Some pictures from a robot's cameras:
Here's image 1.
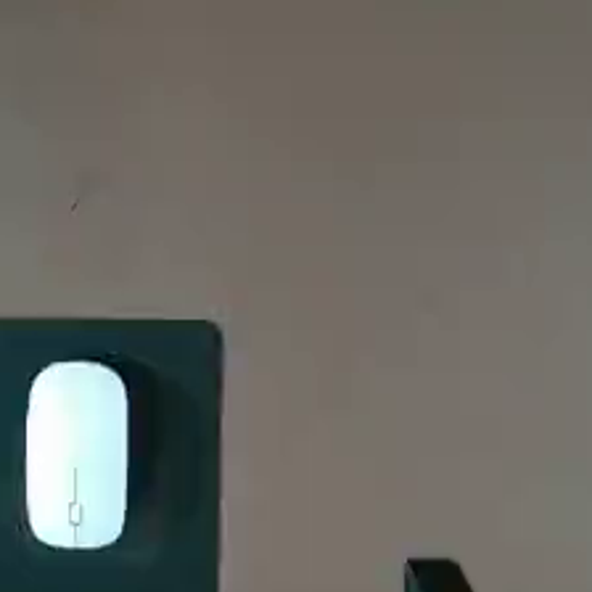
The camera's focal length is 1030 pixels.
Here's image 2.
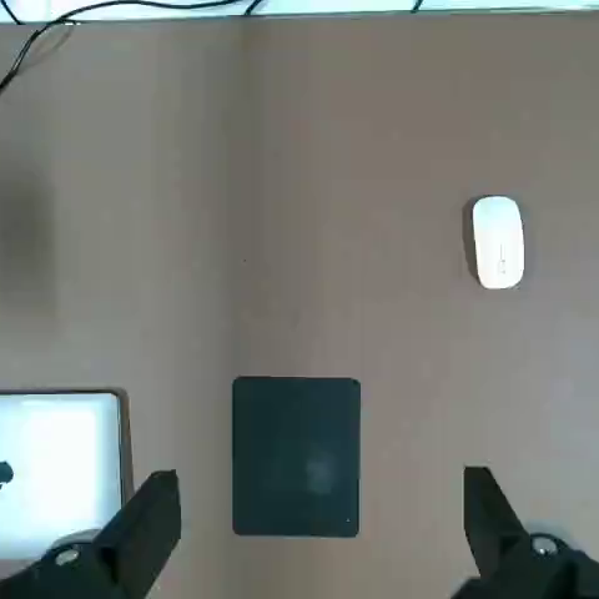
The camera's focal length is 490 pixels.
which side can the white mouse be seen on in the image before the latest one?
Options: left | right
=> left
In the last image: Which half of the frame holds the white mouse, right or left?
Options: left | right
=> right
